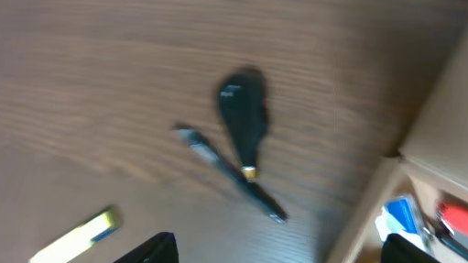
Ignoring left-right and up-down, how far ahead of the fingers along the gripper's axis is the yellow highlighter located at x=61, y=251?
about 15.8 cm

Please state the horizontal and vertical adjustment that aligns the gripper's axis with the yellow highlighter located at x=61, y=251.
left by 22.8 cm, down by 16.9 cm

